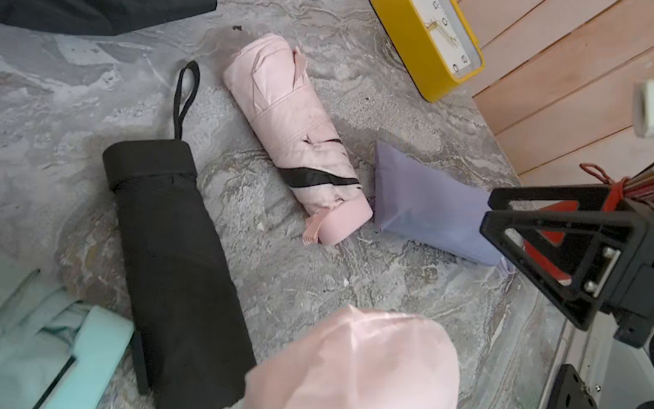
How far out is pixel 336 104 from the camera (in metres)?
0.393

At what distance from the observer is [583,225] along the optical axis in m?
0.239

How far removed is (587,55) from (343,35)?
33.3cm

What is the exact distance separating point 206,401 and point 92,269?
98 millimetres

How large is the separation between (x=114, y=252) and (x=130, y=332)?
2.22 inches

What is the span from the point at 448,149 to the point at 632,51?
25.6cm

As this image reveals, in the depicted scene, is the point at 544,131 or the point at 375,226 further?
the point at 544,131

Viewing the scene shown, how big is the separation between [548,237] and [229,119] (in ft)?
0.803

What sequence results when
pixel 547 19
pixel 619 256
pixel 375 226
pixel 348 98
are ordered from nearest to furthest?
pixel 619 256 → pixel 375 226 → pixel 348 98 → pixel 547 19

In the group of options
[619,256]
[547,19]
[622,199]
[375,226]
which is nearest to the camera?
[619,256]

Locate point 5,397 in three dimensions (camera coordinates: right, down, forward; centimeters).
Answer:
(-13.9, 7.8, 16.9)

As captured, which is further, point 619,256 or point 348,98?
point 348,98

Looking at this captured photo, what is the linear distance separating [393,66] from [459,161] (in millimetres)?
131

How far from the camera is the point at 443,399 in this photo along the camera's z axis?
106 mm

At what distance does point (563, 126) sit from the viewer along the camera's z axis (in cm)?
58.7

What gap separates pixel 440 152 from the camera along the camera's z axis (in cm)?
47.2

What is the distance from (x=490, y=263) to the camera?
42.8 centimetres

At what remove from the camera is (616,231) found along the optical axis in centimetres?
22.8

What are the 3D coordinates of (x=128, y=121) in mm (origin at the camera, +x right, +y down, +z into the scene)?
(-134, -52, 271)

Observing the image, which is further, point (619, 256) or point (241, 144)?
point (241, 144)

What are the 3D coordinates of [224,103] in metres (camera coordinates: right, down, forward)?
(-0.082, -0.074, 0.321)

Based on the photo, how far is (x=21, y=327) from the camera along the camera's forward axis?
0.174 m

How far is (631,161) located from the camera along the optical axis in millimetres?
559
